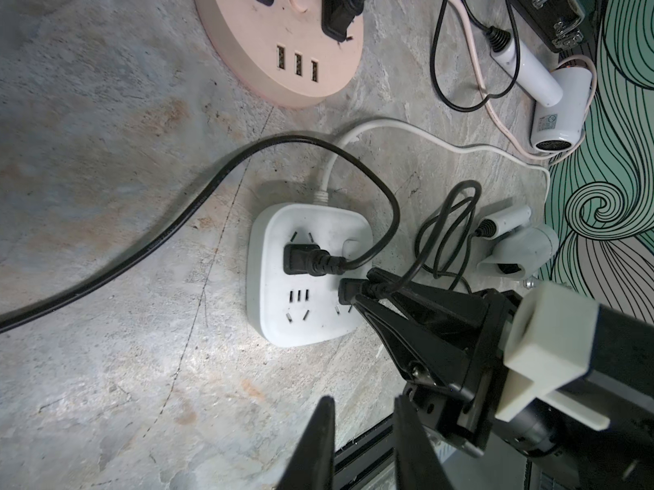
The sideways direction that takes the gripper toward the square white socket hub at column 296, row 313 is left.
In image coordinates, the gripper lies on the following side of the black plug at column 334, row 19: right.
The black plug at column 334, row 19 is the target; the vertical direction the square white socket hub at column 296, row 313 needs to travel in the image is up.
